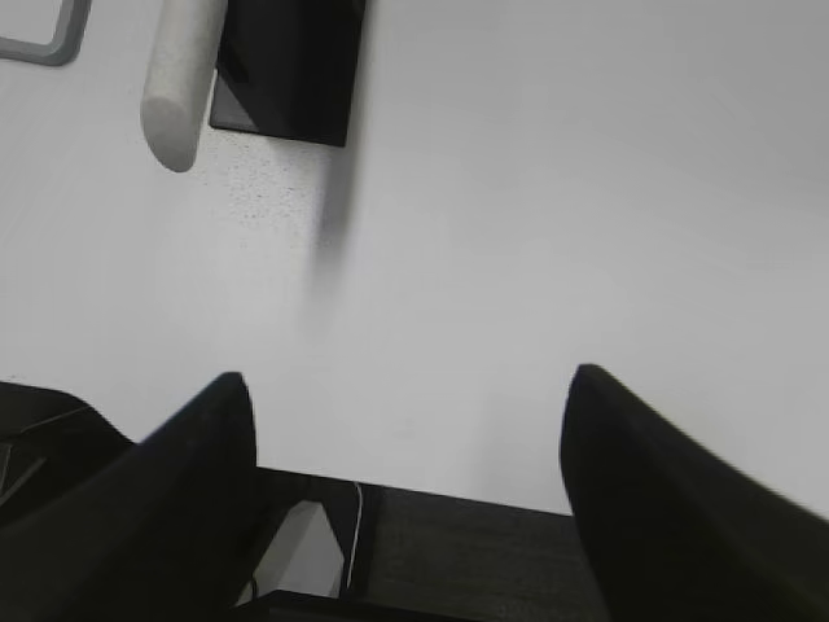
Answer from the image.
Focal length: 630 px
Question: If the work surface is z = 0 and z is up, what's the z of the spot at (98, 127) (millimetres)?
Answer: The spot at (98, 127) is 0 mm above the work surface.

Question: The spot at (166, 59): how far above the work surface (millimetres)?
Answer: Relative to the work surface, the height of the spot at (166, 59) is 152 mm.

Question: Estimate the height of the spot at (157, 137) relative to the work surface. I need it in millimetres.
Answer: The spot at (157, 137) is 146 mm above the work surface.

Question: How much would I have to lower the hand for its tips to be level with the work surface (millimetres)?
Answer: The fingertips are 238 mm off the work surface.

